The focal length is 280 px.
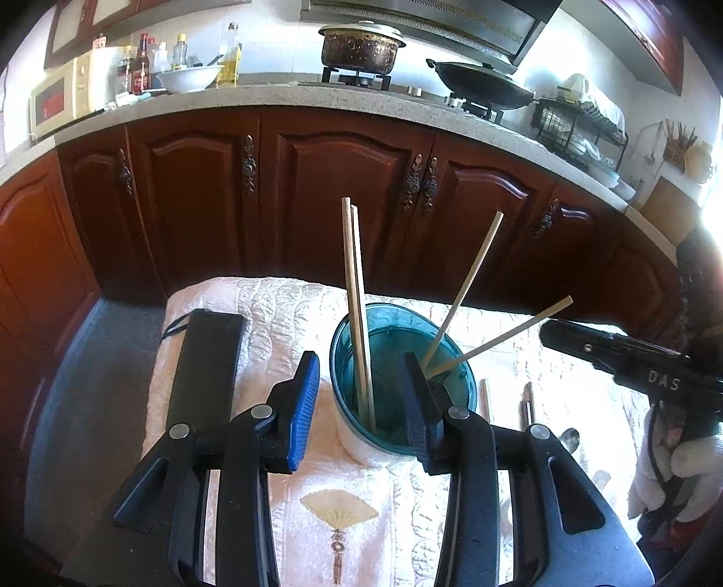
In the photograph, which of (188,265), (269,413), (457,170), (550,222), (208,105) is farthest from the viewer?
(188,265)

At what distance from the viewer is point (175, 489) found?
4.5 centimetres

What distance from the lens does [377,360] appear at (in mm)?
239

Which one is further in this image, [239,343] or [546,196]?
[546,196]

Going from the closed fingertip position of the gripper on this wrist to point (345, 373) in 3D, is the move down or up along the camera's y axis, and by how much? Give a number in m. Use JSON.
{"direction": "down", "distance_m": 0.025}

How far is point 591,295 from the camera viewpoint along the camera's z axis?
797 mm

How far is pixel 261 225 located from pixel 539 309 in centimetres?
105.9

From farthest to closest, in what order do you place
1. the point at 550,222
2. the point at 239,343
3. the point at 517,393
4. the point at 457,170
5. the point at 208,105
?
the point at 550,222 → the point at 457,170 → the point at 208,105 → the point at 517,393 → the point at 239,343

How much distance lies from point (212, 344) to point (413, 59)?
117.4 centimetres

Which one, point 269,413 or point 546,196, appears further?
point 546,196

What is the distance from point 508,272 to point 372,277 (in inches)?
18.00

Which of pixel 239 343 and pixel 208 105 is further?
pixel 208 105

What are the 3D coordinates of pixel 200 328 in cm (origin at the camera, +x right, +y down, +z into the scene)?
(-19.0, 4.1, 29.8)

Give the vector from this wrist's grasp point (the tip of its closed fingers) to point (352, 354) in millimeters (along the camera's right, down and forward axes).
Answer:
(-4, 11, 83)

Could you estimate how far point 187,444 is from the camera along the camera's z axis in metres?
0.061

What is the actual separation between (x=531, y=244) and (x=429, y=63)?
709 millimetres

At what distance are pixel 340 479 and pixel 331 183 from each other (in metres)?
0.605

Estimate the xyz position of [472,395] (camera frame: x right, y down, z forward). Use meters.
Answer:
(0.094, 0.083, 0.204)

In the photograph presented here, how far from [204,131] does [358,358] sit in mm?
641

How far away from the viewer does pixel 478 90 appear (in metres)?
0.609

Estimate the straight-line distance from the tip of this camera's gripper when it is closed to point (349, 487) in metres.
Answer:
0.184

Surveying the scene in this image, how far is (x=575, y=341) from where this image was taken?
0.133m

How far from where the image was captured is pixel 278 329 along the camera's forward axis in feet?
1.038

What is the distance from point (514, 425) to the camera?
29.8 centimetres

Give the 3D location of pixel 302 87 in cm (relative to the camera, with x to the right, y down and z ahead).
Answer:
(-11.4, -43.2, 45.2)

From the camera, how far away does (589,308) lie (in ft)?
2.647

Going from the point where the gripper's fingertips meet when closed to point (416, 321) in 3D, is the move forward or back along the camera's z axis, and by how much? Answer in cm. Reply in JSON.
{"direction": "forward", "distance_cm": 10.8}
